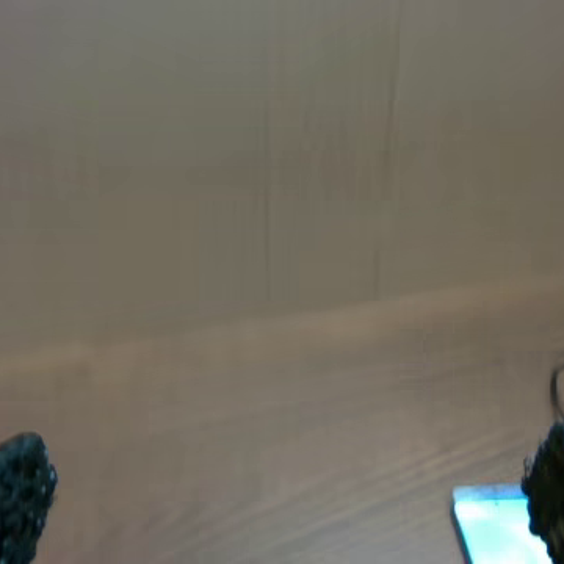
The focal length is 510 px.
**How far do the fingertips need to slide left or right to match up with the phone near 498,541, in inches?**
It comes to 6.0 inches to the right.

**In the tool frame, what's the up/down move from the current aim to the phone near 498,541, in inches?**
About 10.8 inches down.

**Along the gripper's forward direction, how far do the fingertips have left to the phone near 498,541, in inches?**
About 7.4 inches.

